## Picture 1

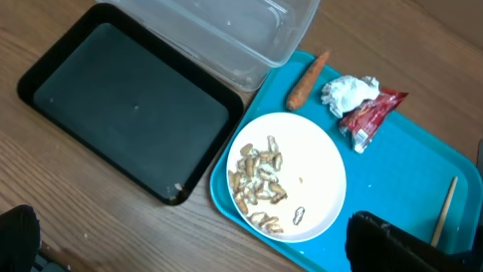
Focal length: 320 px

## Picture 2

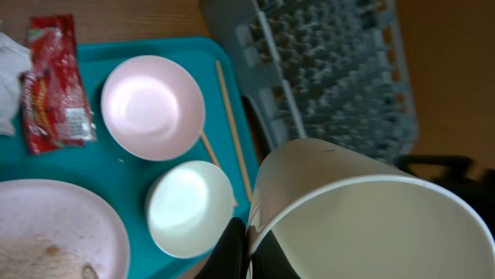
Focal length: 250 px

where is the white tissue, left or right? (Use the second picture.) left
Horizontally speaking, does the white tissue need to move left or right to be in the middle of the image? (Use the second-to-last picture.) left
